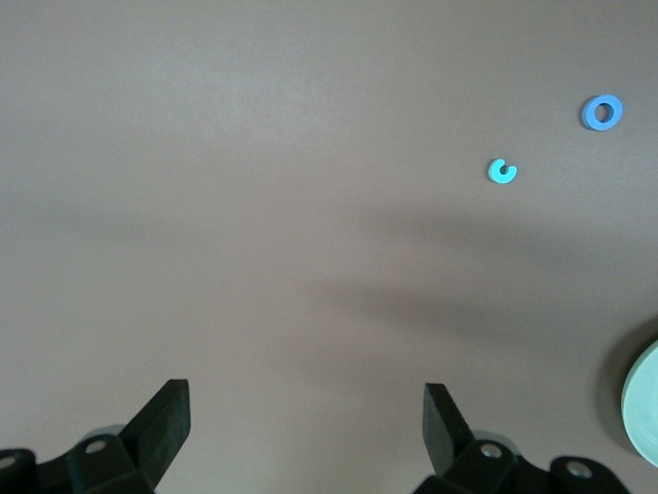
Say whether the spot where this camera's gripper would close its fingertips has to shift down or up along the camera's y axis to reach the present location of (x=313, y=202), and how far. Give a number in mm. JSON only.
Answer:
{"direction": "up", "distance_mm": 115}

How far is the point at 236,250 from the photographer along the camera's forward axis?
44.9 cm

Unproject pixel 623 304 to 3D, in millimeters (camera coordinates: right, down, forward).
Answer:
(318, 57, 431)

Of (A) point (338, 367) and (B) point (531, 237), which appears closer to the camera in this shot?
(B) point (531, 237)

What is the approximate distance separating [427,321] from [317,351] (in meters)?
0.133

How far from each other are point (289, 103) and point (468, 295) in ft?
0.924

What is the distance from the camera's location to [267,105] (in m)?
0.409

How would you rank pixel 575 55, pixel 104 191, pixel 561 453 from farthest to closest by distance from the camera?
pixel 561 453, pixel 104 191, pixel 575 55

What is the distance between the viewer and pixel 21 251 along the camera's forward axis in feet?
1.539

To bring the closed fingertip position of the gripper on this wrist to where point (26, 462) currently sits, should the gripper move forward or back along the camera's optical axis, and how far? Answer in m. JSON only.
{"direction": "back", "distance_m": 0.067}

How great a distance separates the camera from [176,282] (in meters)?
0.464

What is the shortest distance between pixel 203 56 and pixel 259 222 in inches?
7.02

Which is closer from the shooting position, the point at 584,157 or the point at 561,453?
the point at 584,157

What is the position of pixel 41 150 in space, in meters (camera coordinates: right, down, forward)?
(-0.322, -0.112, 0.438)

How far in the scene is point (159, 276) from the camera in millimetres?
463

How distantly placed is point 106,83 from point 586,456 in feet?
2.273

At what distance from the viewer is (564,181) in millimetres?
405

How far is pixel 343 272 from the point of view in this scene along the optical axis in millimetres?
446

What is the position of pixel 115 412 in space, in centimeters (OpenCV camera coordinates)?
(-28.2, 20.9, 51.4)

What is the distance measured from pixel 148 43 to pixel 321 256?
0.282m

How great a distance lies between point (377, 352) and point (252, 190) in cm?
23.3

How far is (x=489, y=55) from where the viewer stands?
1.255 feet

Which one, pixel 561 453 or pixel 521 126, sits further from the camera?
pixel 561 453

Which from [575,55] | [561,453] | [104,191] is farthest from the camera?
[561,453]

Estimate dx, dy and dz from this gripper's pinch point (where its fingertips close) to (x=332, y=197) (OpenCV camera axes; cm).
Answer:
(1.1, -12.0, 26.2)

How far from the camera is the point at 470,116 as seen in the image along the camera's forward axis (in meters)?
0.397

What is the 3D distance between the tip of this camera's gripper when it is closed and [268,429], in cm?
38.2
